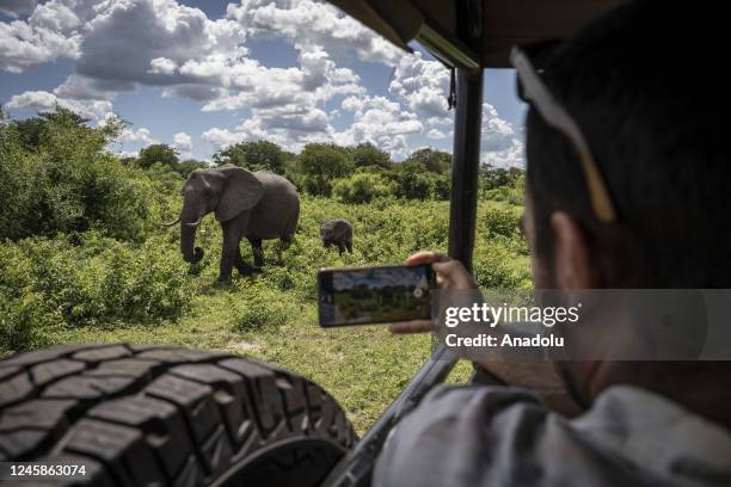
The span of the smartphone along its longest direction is 0.15 m.
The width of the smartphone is 0.07 m.
